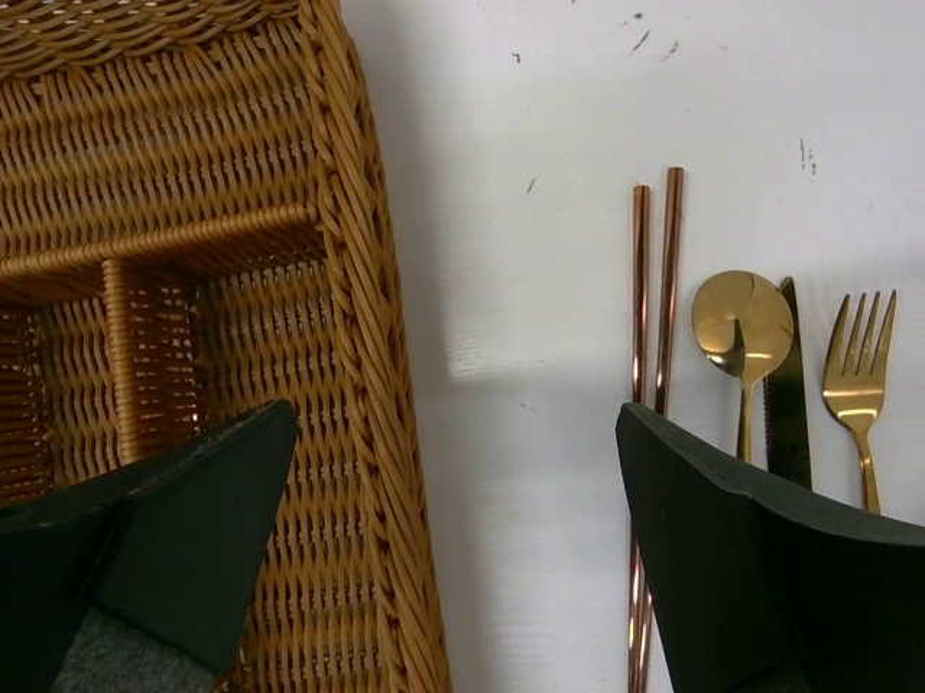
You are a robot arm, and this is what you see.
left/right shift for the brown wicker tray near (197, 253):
10.5 cm left
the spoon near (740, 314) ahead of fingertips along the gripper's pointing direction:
8.0 cm
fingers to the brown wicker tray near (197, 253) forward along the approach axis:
8.8 cm
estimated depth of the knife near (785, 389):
23.5 cm
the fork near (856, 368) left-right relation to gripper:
Right
